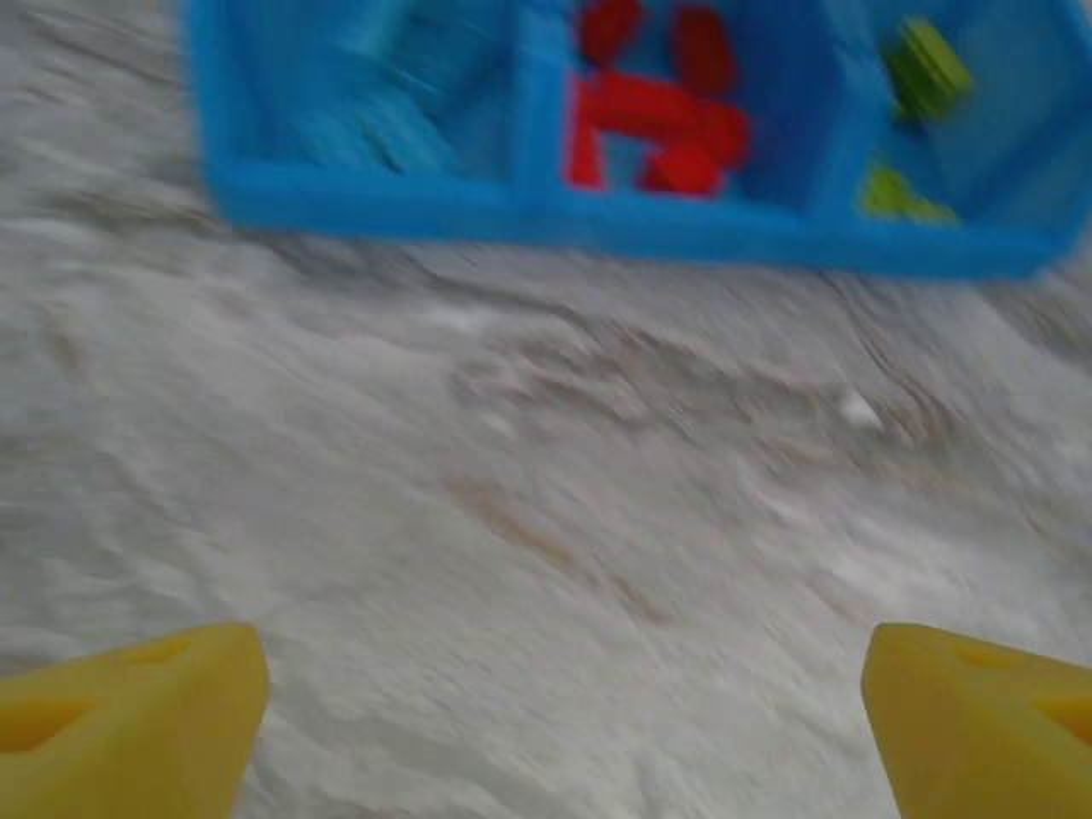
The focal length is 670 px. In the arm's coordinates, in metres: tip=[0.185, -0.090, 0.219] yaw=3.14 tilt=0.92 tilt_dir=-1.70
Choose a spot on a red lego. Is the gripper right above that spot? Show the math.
Red lego: at (707, 67)
Going straight down, the gripper lands at: (479, 713)
Gap right in the picture ≈ 0.128 m
Gap up in the picture ≈ 0.392 m
Picture right, in the arm's axes = (cos(yaw), sin(yaw)) = (cos(3.14), sin(3.14)) = (-1.000, 0.002)
Picture up, in the arm's axes = (-sin(yaw), cos(yaw)) = (-0.002, -1.000)
Move = gap right × picture right + gap up × picture up = 0.128 × (-1.000, 0.002) + 0.392 × (-0.002, -1.000) = (-0.129, -0.392) m
Goal = tip + move = (0.185, -0.090) + (-0.129, -0.392) = (0.056, -0.482) m
Distance to move = √((-0.129)² + (-0.392)²) = 0.413 m
Lined up (within 0.02 m)? 0.413 ≥ 0.02, so no
